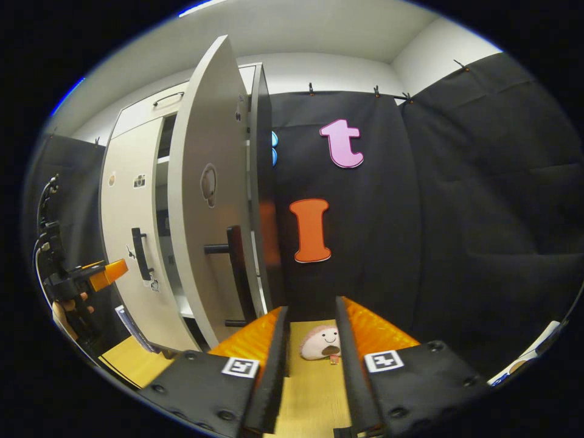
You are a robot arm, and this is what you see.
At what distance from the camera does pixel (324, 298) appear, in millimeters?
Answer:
Approx. 851 millimetres.
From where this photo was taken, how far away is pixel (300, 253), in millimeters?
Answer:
Approx. 840 millimetres.
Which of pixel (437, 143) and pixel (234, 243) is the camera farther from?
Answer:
Pixel (437, 143).
